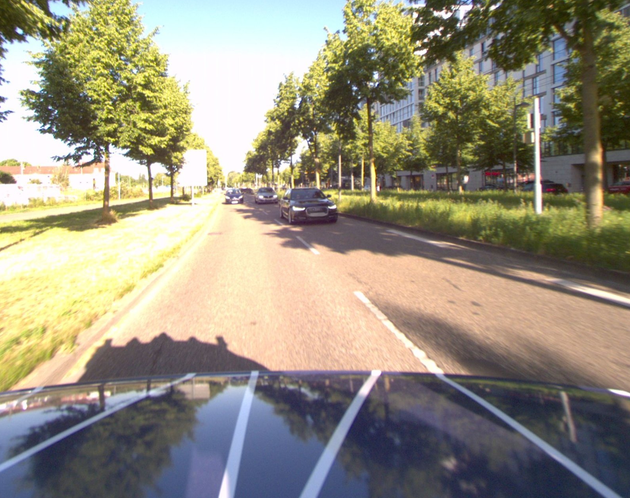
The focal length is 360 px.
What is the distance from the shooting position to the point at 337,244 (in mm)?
10092

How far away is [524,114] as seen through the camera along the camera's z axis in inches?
1486

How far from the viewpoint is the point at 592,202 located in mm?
7337

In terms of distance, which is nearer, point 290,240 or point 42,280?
point 42,280

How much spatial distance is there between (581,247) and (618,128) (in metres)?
29.0

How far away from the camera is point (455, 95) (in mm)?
27157

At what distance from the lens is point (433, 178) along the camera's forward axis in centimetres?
7865

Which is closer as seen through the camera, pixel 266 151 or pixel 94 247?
pixel 94 247

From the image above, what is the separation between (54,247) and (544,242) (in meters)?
12.2

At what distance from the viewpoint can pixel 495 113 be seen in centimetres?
2561

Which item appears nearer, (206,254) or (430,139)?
(206,254)

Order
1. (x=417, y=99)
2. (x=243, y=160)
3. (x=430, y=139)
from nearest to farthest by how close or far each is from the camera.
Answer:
1. (x=430, y=139)
2. (x=243, y=160)
3. (x=417, y=99)

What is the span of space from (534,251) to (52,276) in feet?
30.0

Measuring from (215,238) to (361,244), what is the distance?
16.5 feet

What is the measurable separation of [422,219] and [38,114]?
15.5 m

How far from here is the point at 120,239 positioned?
1075 cm

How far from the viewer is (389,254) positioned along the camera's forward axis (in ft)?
28.7

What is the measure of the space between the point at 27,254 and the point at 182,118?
15748 mm

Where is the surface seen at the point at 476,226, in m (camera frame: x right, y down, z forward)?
(3.53, -0.59, 8.89)

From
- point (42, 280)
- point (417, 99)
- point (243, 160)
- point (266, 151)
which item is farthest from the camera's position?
point (417, 99)

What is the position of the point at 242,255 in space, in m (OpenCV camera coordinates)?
(-1.85, 0.16, 8.84)

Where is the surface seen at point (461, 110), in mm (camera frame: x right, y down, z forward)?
(10668, -10377, 27714)

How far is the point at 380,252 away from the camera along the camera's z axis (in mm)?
8928
